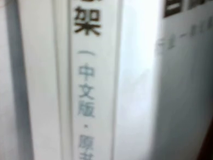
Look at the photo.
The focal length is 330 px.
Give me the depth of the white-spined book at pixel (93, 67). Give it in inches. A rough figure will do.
Maybe 4 in.

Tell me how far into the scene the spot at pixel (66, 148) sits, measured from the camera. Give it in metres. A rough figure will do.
The camera is 0.12 m from the spot at pixel (66, 148).

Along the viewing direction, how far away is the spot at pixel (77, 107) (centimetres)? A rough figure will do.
Roughly 10 cm from the viewpoint.

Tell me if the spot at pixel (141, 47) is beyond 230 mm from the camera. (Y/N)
N.

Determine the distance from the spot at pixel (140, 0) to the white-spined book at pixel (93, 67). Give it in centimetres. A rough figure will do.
Just about 2 cm.

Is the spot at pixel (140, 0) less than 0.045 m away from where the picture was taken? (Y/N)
N.

